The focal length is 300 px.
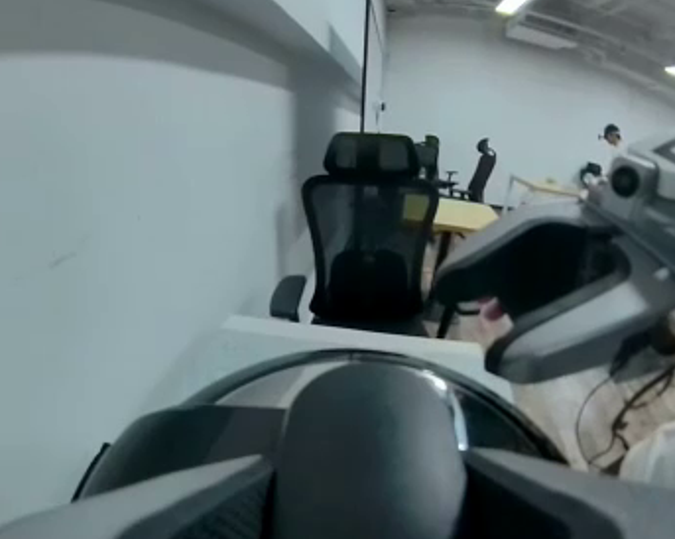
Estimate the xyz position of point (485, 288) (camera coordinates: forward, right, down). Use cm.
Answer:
(15.2, 8.1, 0.9)

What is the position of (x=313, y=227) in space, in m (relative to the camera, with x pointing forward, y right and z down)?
(1.147, -0.091, -0.164)

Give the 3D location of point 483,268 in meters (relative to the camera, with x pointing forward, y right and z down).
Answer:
(0.145, 0.076, -0.002)

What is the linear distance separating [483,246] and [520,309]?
5.1 cm

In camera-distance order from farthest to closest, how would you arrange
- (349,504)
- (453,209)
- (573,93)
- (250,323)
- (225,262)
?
(573,93)
(453,209)
(225,262)
(250,323)
(349,504)

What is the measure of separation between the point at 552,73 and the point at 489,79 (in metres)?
1.123

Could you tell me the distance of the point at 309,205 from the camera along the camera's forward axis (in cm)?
113.2

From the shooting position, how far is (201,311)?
0.706 meters

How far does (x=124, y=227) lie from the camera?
0.469m

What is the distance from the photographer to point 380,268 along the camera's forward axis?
1172mm

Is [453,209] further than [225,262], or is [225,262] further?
[453,209]

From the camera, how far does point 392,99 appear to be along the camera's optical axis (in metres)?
4.380

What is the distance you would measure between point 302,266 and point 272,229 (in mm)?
418

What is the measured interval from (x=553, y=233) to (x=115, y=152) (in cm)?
59.9

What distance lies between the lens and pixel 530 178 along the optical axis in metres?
4.331

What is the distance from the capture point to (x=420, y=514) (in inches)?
2.79

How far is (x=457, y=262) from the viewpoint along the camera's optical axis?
0.146m

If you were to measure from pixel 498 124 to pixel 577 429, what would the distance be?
4.589 m

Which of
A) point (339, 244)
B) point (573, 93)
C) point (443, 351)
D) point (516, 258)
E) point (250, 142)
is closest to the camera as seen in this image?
point (516, 258)

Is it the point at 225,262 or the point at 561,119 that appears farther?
the point at 561,119

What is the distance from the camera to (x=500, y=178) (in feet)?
14.521

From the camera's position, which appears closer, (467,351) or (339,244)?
(467,351)

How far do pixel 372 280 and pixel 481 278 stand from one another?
3.403 ft
